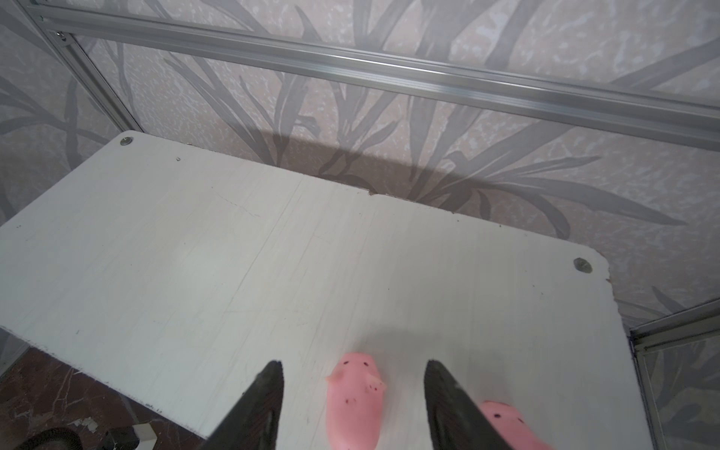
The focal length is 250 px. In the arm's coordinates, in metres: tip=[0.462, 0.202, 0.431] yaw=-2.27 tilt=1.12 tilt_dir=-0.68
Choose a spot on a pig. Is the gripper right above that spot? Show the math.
Pig: at (354, 398)
Spot straight below the gripper: (351, 390)
Error right in the picture ≈ 0.001 m
Error up in the picture ≈ -0.003 m
Picture right, in the arm's axes = (cos(yaw), sin(yaw)) = (cos(-2.27), sin(-2.27)) = (-0.644, -0.765)
Picture up, in the arm's axes = (-sin(yaw), cos(yaw)) = (0.765, -0.644)
Move = error right × picture right + error up × picture up = 0.001 × (-0.644, -0.765) + (-0.003) × (0.765, -0.644) = (-0.003, 0.001) m
New position = tip + move = (0.462, 0.202) + (-0.003, 0.001) = (0.459, 0.203) m
Length of the move = √((-0.003)² + 0.001²) = 0.003 m
Lined up (within 0.02 m)? 0.003 < 0.02, so yes
